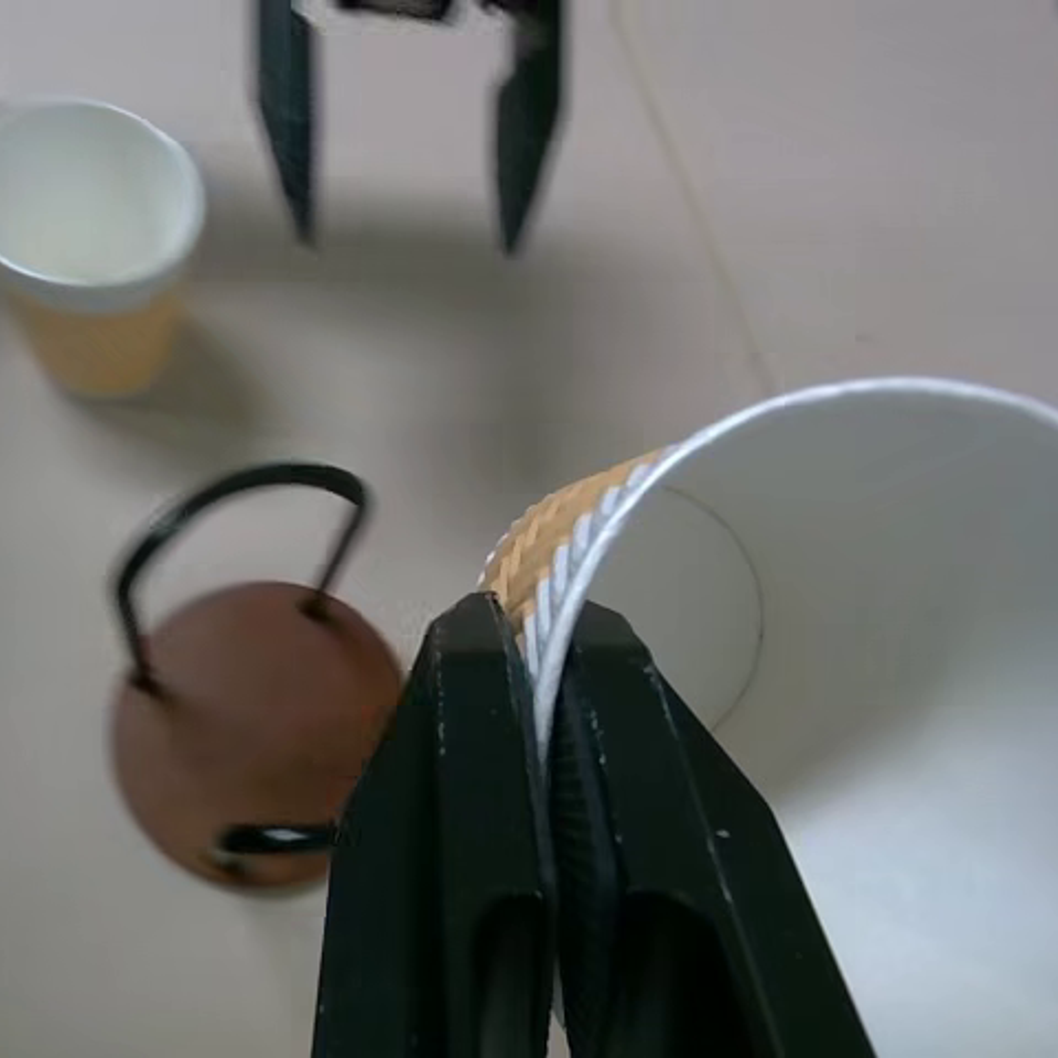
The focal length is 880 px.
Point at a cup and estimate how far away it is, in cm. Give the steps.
Location: (76, 197)
Edges: (7, 290), (199, 174)
Apparent size = sqrt((199 - 7)^2 + (290 - 174)^2) = 224 px
Actual size ≈ 7.3 cm
Distance from the camera = focal length * actual size / apparent size = 880 * 7.3 / 224 = 28.7 cm
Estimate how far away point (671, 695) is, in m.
0.071
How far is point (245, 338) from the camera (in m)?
0.369
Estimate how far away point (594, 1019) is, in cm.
6.4
